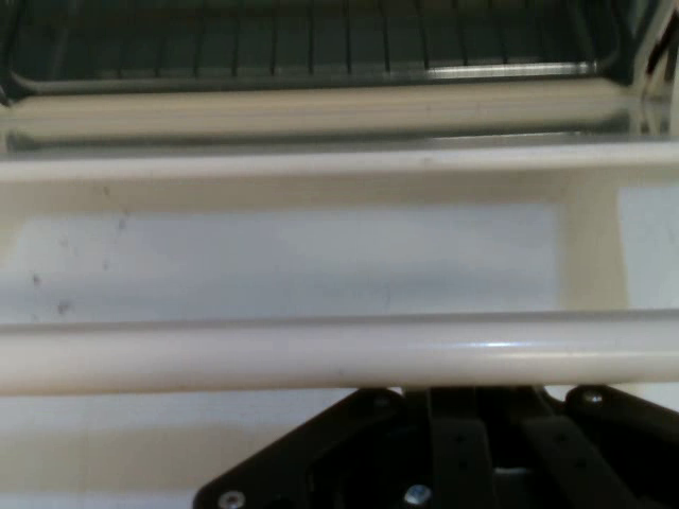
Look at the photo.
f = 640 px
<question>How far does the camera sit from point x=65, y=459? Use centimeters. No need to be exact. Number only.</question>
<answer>32</answer>
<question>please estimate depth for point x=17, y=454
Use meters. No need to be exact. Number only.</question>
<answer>0.32</answer>
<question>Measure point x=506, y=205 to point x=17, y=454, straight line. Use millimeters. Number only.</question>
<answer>296</answer>
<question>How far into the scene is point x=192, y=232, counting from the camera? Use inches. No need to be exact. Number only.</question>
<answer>15</answer>
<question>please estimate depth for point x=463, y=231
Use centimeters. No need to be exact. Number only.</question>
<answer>38</answer>
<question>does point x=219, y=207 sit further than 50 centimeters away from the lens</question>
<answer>nope</answer>
